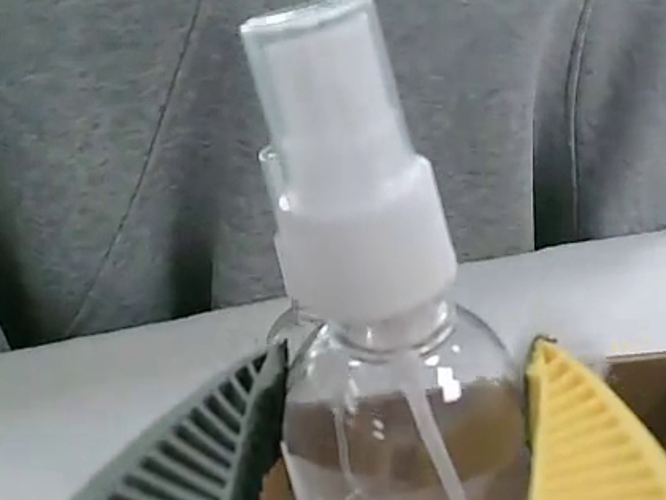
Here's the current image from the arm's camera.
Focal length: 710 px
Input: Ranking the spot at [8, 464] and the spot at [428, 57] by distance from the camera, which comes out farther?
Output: spot at [428, 57]
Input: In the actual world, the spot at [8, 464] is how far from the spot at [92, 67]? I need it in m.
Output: 0.192
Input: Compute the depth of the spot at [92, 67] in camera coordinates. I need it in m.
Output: 0.366
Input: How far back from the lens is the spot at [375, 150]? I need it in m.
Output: 0.099
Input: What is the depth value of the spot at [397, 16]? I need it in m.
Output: 0.378
